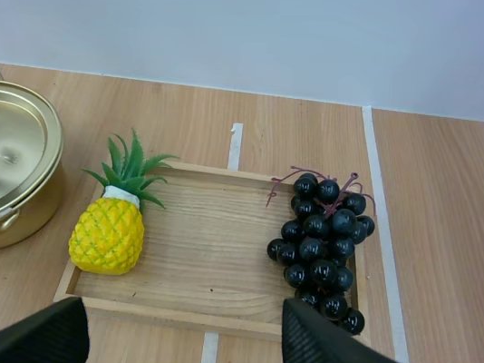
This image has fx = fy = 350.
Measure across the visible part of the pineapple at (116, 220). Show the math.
Real span ≈ 12.4 cm
Endpoints: (104, 273), (136, 136)
Span in pixels = √((136 − 104)² + (273 − 136)²) = 141 px
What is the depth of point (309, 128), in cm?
43.4
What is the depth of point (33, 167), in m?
0.296
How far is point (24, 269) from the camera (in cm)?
32.2
